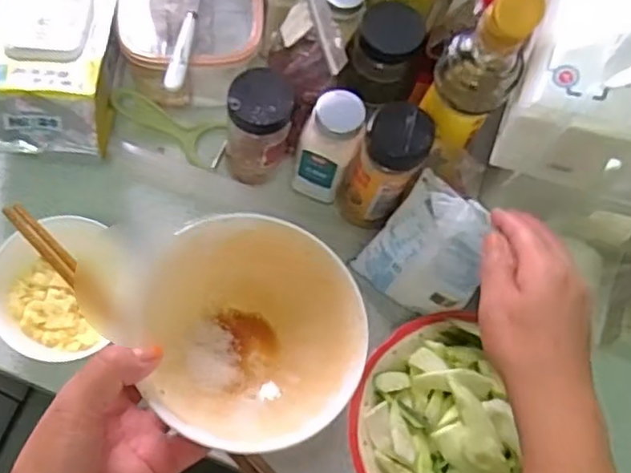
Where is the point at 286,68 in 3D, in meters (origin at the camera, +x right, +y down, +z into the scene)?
(-0.029, -0.150, 0.601)

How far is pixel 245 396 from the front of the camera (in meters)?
0.362

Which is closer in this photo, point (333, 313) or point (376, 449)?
point (333, 313)

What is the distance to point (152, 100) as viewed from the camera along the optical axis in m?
0.655

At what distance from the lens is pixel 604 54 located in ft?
1.456

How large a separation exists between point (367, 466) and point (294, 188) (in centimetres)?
27.9

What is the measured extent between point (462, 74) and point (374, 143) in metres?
0.083

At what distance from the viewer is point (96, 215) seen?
626 millimetres

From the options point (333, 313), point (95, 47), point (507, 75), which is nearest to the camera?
point (333, 313)

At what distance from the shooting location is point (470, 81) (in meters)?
0.524

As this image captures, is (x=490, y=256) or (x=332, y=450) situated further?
(x=332, y=450)

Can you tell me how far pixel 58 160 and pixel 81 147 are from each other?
0.080 meters

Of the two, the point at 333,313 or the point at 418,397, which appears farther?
the point at 418,397

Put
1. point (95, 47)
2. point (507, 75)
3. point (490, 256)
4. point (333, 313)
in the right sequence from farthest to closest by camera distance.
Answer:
point (95, 47) → point (507, 75) → point (490, 256) → point (333, 313)

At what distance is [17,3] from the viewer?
0.587 meters

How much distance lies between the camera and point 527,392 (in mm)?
371

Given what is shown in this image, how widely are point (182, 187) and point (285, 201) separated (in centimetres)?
10.6

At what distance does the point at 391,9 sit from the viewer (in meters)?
0.658

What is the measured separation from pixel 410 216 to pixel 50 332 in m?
0.327

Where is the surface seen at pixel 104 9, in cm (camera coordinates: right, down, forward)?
(-20.1, -21.2, 60.5)

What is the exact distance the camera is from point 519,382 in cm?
37.5

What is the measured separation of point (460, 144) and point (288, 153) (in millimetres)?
164

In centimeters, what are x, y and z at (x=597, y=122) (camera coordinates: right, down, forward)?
(17.7, -7.0, 44.6)
